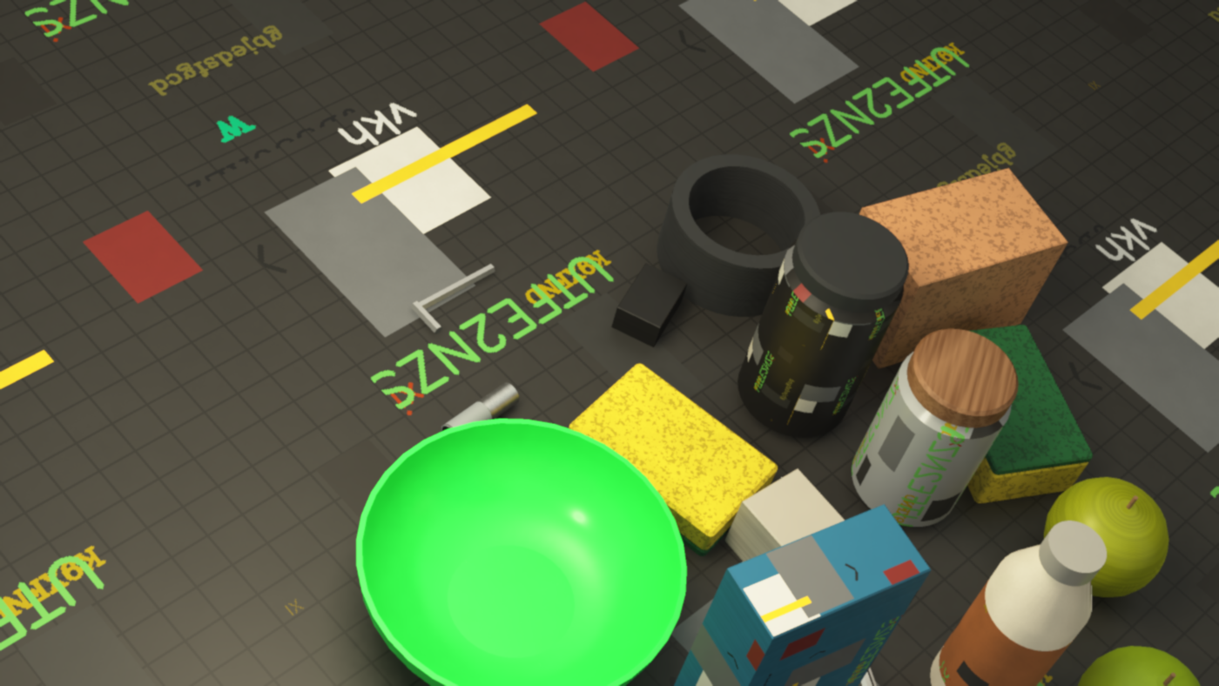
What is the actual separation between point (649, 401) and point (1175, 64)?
58.9cm

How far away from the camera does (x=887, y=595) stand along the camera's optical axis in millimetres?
783

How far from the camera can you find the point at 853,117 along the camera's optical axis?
48.85 inches

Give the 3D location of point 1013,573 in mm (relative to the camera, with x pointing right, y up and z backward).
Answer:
(205, -117, -877)

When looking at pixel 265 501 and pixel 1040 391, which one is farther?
pixel 1040 391

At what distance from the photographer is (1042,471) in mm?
1032

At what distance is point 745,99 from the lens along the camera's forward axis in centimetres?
123.2

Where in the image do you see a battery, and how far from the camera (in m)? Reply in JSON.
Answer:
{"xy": [487, 406], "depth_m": 1.006}

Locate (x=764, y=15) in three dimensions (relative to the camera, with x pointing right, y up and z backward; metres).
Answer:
(0.116, 0.245, -1.293)

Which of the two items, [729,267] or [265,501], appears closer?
[265,501]

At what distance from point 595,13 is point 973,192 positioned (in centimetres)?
32.7

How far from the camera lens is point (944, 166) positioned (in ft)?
4.022

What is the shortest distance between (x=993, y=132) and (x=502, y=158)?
1.206ft

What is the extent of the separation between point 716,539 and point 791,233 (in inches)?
9.50

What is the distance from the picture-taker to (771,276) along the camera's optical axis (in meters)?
1.076

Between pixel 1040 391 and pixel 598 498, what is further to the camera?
pixel 1040 391

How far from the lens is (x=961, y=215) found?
1077 mm

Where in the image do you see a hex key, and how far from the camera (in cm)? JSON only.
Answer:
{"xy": [445, 294], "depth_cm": 106.5}

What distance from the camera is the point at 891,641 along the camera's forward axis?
3.196ft
